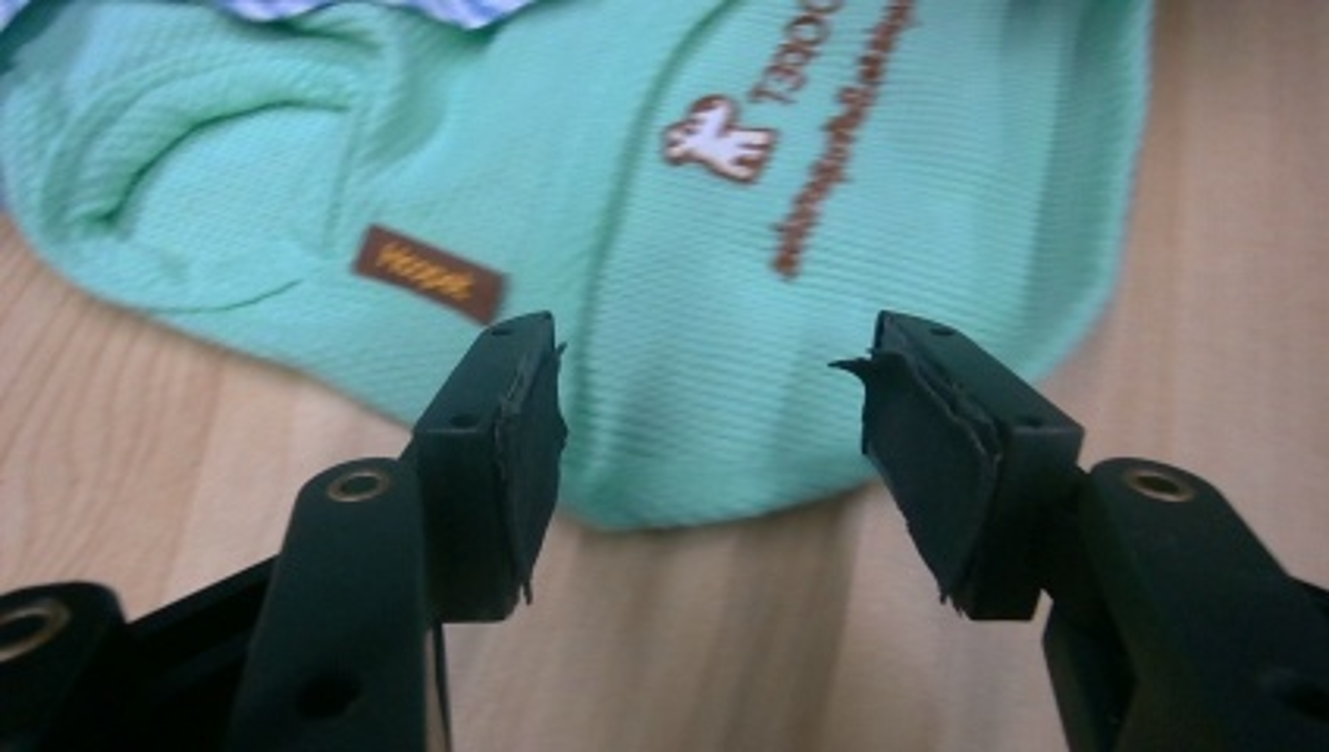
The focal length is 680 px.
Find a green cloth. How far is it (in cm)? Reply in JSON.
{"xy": [916, 161], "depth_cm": 13.1}
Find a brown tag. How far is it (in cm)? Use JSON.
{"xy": [402, 261], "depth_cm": 12.9}
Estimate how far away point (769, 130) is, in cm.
13.5
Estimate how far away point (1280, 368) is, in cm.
12.4
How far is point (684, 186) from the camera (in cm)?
13.1
